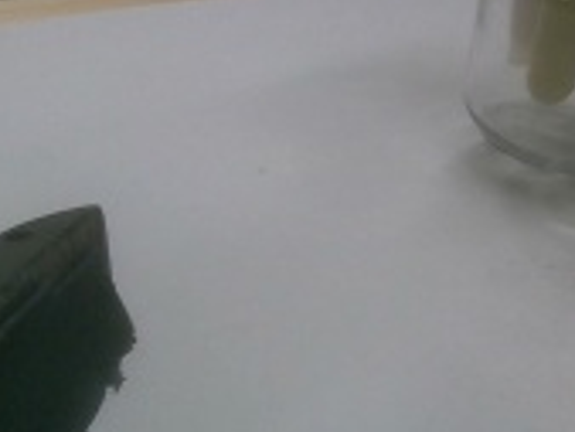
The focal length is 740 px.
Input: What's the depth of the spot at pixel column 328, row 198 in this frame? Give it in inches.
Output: 11.1 inches
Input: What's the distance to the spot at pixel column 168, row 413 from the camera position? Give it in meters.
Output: 0.194 meters
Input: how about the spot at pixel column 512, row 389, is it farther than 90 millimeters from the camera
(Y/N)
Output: Y
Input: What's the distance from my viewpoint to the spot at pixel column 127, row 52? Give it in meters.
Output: 0.380 meters
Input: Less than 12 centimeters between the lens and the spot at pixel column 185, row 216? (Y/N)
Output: N
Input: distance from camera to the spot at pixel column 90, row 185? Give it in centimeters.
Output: 27.8 centimeters
